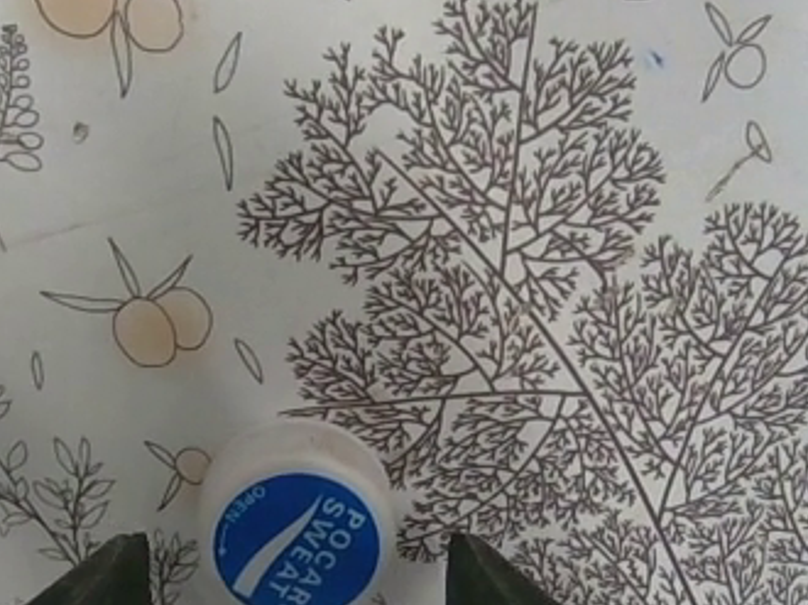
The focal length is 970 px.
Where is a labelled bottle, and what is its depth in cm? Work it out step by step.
Position in the image: (295, 496)
Opposite edges: (199, 524), (395, 524)
Size in pixels = 395 - 199 = 196 px
Physical size ≈ 2.9 cm
Distance = focal length × physical size / size in pixels = 970 × 2.9 / 196 = 14.4 cm
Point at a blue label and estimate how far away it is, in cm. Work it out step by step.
Position in the image: (295, 544)
Opposite edges: (214, 547), (378, 547)
Size in pixels = 378 - 214 = 164 px
Physical size ≈ 2.4 cm
Distance = focal length × physical size / size in pixels = 970 × 2.4 / 164 = 14.2 cm
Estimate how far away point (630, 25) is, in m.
0.131
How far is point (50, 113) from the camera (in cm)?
13.3
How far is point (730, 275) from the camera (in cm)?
14.4
